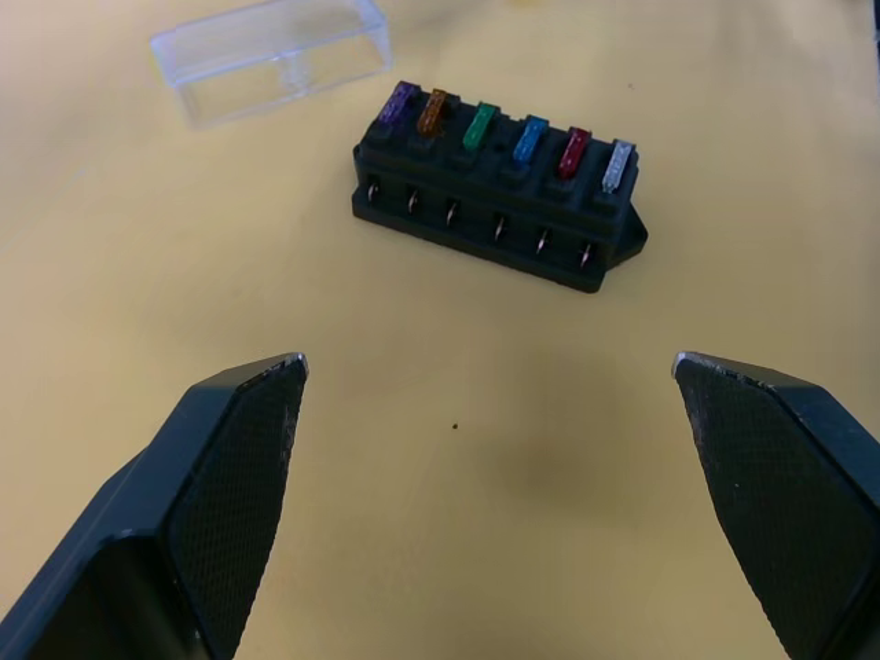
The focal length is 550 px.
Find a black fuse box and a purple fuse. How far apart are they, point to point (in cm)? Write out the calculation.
Black fuse box: pixel (502, 209), depth ≈ 17.2 cm
Purple fuse: pixel (404, 90), depth ≈ 18.6 cm
Difference across the image ≈ 5.4 cm
Depth difference = 18.6 - 17.2 = 1.4 cm
Total distance = √(difference across the image² + depth difference²) = √(5.4² + 1.4²) = 5.6 cm
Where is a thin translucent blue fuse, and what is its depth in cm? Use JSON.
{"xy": [612, 178], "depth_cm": 16.3}
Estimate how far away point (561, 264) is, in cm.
17.8
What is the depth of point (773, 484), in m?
0.073
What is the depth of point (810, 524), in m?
0.065
